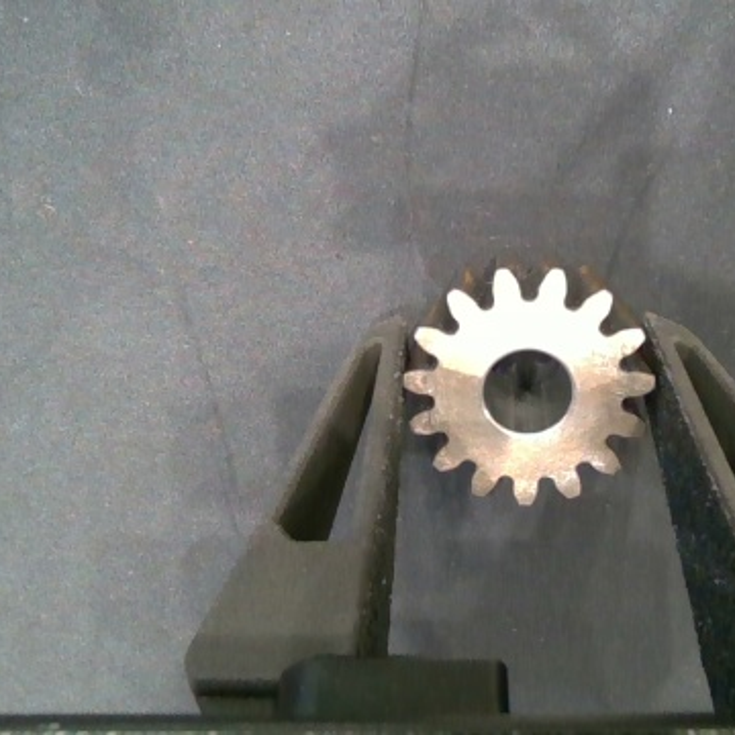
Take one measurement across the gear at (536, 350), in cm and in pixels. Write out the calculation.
Physical size ≈ 3.7 cm
Edges: (505, 477), (556, 271)
Size in pixels = √((556 − 505)² + (477 − 271)²) = 212 px
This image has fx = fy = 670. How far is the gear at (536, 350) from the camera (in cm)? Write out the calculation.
Depth = focal length × physical size ÷ size in pixels = 670 × 3.7 ÷ 212 = 11.7 cm
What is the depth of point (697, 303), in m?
0.13
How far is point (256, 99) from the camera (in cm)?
12.2
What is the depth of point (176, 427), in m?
0.14
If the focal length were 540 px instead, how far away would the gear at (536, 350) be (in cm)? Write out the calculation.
Depth = focal length × physical size ÷ size in pixels = 540 × 3.7 ÷ 212 = 9.4 cm
